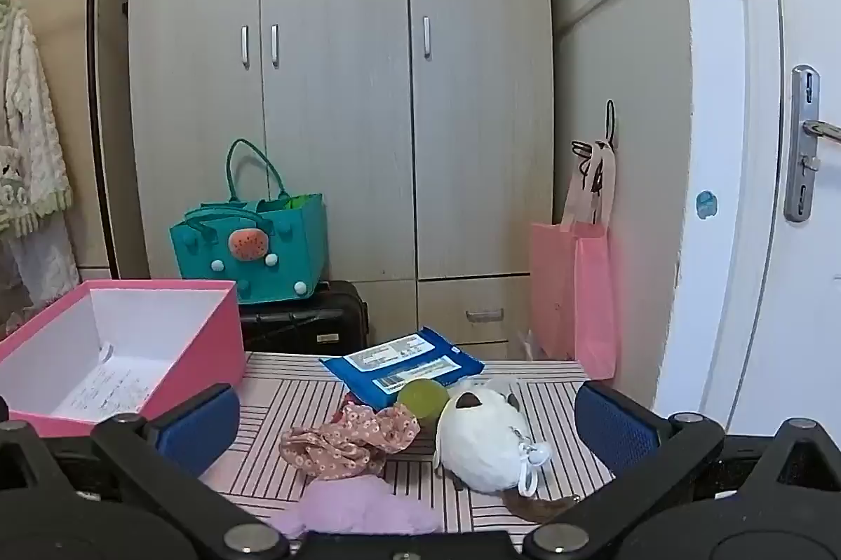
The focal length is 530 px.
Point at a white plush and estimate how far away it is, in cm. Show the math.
Position in the image: (485, 443)
Opposite edges: (436, 430), (533, 440)
Size in pixels = √((533 - 436)² + (440 - 430)²) = 98 px
Actual size ≈ 7.6 cm
Distance from the camera = focal length × actual size / size in pixels = 530 × 7.6 / 98 = 41.1 cm
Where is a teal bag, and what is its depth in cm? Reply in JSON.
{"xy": [271, 247], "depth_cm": 107.8}
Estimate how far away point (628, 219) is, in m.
0.835
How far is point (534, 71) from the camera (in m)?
1.188
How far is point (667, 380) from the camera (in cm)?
69.6
